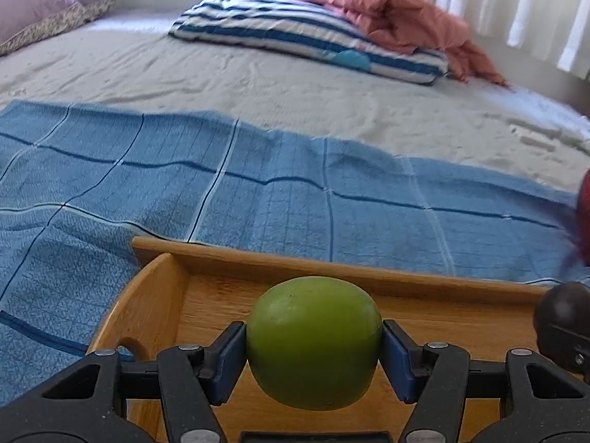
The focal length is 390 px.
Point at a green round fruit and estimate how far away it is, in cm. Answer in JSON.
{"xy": [312, 332], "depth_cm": 12.4}
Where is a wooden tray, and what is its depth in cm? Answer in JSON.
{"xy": [187, 292], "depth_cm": 23.1}
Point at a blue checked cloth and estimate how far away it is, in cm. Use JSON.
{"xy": [18, 257], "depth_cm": 19.9}
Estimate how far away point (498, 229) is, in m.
0.378
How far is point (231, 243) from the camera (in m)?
0.274
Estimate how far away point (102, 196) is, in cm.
28.1
